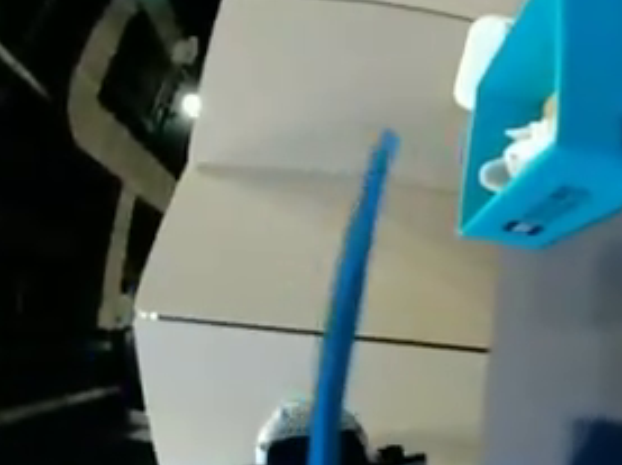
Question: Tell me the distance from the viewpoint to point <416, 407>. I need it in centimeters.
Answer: 166.5 cm

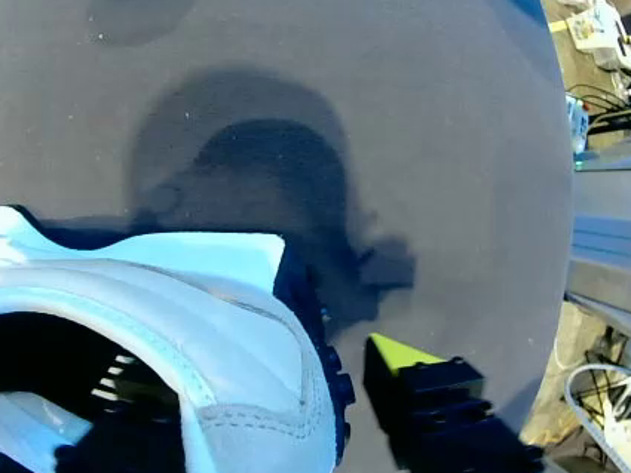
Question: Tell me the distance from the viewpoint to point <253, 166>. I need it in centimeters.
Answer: 13.8 cm

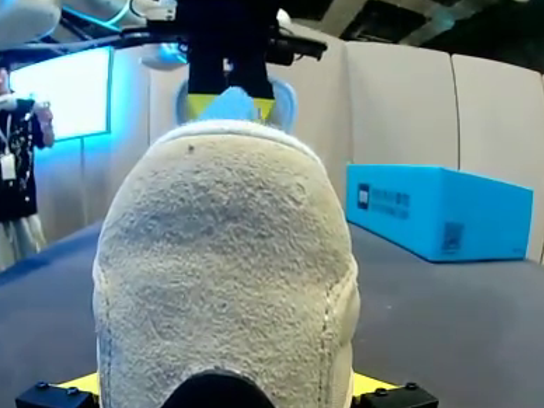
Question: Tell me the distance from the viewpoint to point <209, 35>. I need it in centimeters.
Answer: 16.1 cm

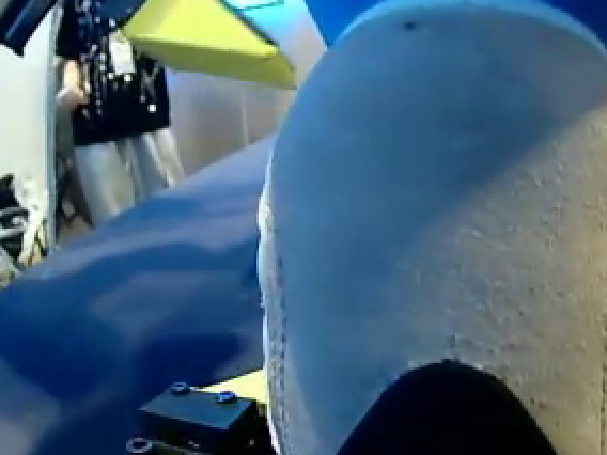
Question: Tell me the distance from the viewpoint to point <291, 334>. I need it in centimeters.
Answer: 7.3 cm

